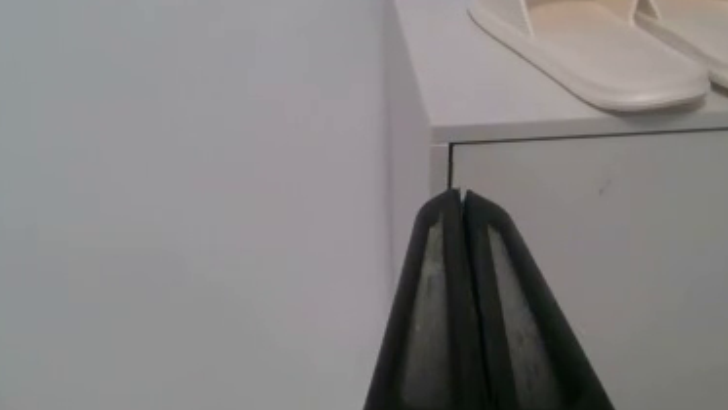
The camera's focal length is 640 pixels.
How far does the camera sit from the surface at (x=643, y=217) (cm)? 29.7 centimetres
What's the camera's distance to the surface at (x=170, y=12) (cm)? 47.0 centimetres
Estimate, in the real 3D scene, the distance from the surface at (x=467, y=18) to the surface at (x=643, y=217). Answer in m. 0.154 metres
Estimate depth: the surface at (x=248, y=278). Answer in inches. 23.5 inches
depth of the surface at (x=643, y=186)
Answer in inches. 11.3 inches
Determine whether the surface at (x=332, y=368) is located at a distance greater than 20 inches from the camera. yes
